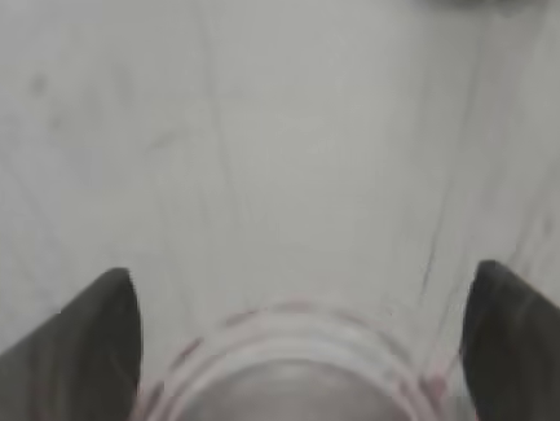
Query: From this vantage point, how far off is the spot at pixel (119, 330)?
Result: 11.1 cm.
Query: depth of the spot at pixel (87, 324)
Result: 9.9 cm.
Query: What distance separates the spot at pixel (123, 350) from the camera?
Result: 11.4 cm.
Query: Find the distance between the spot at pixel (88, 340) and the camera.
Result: 9.8 cm.
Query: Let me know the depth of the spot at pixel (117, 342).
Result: 11.0 cm.
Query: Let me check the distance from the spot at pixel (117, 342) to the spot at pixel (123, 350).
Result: 0.4 cm.
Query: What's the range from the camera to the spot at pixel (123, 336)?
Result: 11.4 cm.
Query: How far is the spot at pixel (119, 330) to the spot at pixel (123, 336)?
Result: 0.3 cm.
